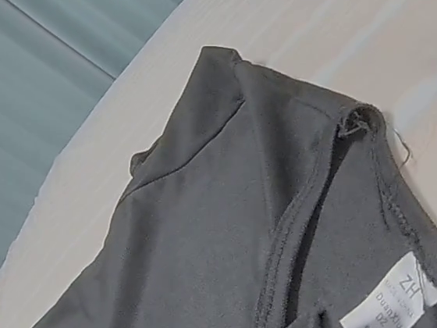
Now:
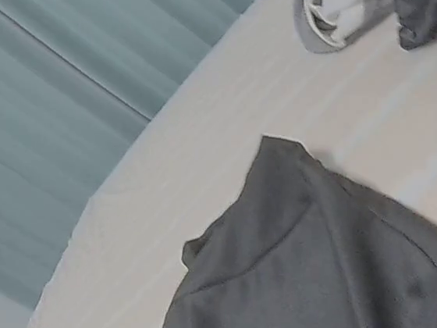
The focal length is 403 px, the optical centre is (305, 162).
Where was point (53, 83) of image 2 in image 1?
[21, 43]
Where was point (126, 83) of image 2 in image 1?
[94, 43]
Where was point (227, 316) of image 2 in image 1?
[164, 206]
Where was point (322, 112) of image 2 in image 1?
[264, 33]
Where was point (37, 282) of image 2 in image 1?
[5, 245]
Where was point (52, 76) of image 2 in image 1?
[20, 37]
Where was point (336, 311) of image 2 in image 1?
[251, 176]
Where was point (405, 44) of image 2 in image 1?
out of view
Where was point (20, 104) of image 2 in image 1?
out of view
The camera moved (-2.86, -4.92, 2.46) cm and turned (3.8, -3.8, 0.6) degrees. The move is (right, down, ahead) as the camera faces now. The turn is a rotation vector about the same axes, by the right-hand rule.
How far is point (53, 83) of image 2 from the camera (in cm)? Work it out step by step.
In image 1: (21, 43)
Lens distortion: too large to triangulate
Estimated depth ≈ 153.7 cm
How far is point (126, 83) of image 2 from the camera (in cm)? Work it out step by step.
In image 1: (94, 43)
Lens distortion: too large to triangulate
Estimated depth ≈ 159.5 cm
